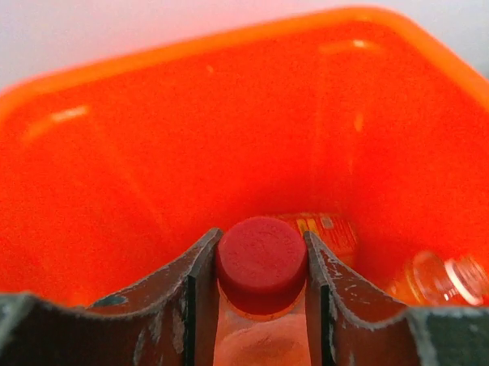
Need the closer of the bottle located at (x=436, y=282) and the red cap to the camera.
red cap
How wide must the gripper open to fit around the red cap, in centimeters? No need to be exact.
3
How far apart, point to point, are the bottle located at (x=436, y=282) and the red cap located at (x=262, y=248), in centimeters? No need to be exact.
17
